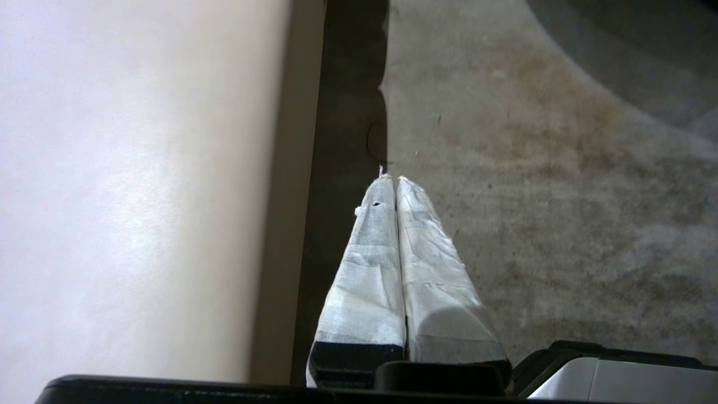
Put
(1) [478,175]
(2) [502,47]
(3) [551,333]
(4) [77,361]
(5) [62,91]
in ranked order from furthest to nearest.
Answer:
(2) [502,47]
(1) [478,175]
(3) [551,333]
(5) [62,91]
(4) [77,361]

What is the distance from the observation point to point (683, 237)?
68.5cm

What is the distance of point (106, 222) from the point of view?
23.5 centimetres

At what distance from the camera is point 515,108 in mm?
759

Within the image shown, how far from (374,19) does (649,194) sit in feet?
2.231

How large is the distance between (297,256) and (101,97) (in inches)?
9.54

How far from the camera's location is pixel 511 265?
2.208 feet

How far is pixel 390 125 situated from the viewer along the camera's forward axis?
0.750 meters

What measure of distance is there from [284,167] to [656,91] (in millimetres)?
864

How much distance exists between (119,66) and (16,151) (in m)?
0.089

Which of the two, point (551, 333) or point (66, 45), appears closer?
point (66, 45)

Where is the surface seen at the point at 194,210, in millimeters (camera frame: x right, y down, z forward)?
(-110, 0, 242)

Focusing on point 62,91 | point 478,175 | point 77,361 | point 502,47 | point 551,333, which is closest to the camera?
point 77,361

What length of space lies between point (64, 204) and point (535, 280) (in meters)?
0.685

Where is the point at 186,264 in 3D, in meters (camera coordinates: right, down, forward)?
(-0.111, 0.035, 0.232)

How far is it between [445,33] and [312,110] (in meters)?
0.470

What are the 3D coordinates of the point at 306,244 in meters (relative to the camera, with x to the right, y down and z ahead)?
(-0.100, 0.066, 0.685)

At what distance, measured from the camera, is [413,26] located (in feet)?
2.677

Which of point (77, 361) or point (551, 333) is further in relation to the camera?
point (551, 333)

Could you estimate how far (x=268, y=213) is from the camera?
0.875 feet

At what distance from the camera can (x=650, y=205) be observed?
702 millimetres

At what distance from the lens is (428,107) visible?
0.760 meters

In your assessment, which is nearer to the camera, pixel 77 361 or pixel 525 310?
pixel 77 361
